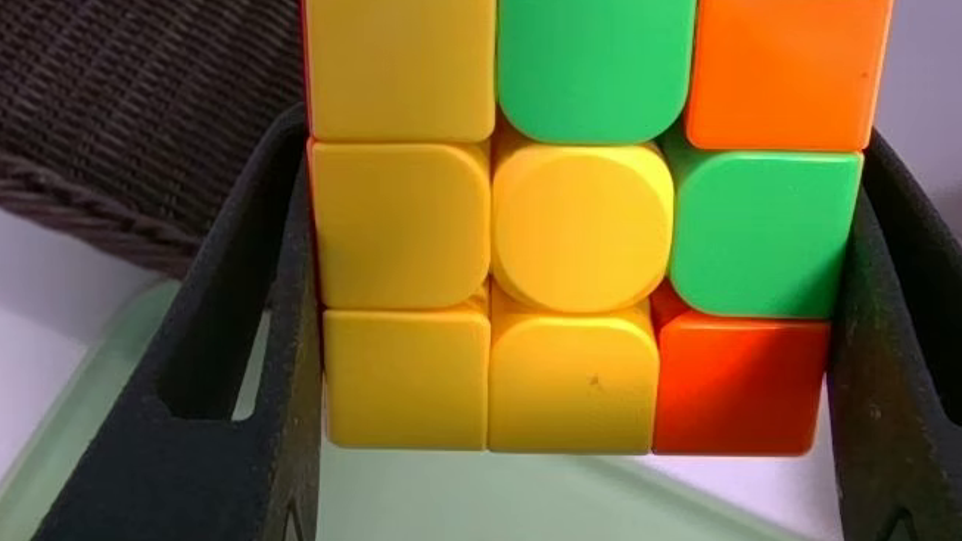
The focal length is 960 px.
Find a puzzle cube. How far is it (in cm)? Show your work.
Position in the image: (582, 195)
Opposite edges: (493, 216), (671, 234)
Size in pixels = sqrt((671 - 493)^2 + (234 - 216)^2) = 179 px
True size: about 2.0 cm
Distance from the camera = focal length * true size / size in pixels = 960 * 2.0 / 179 = 10.7 cm
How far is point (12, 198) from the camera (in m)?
0.293
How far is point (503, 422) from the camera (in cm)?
11.7
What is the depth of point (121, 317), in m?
0.377
